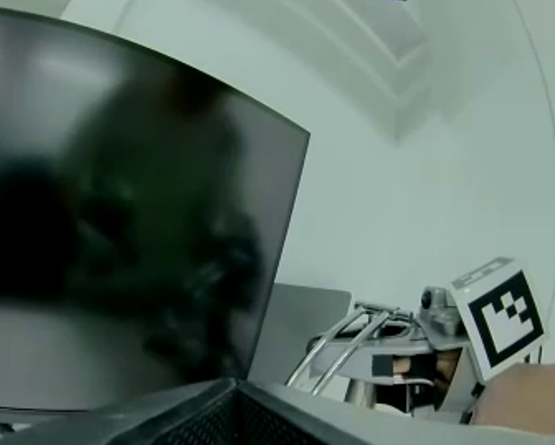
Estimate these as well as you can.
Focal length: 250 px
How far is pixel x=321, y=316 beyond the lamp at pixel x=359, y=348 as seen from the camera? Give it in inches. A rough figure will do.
16
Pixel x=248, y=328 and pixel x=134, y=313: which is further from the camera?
pixel x=248, y=328
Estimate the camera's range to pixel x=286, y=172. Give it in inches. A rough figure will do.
11
